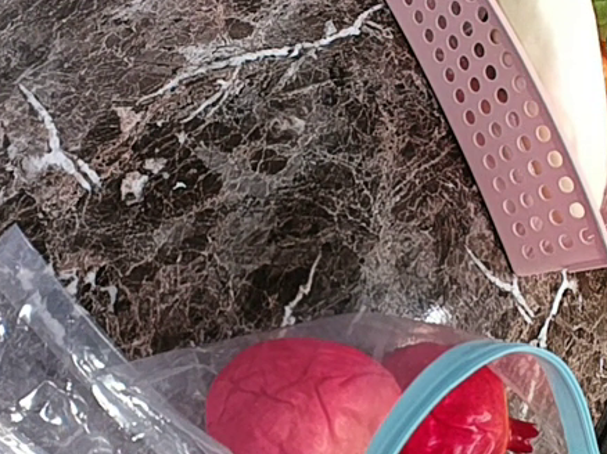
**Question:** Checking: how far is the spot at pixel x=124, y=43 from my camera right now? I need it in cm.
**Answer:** 23.1

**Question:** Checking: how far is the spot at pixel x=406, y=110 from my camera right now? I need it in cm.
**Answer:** 28.5

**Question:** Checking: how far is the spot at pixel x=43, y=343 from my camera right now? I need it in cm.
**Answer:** 18.4

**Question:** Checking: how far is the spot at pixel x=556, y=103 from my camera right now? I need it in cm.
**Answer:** 21.8

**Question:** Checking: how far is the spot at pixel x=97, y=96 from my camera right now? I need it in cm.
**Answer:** 22.0

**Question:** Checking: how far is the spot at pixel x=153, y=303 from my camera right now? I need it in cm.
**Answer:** 20.7

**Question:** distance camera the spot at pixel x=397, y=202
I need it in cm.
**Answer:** 26.5

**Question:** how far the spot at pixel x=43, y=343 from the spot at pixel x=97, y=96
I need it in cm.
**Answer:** 12.2

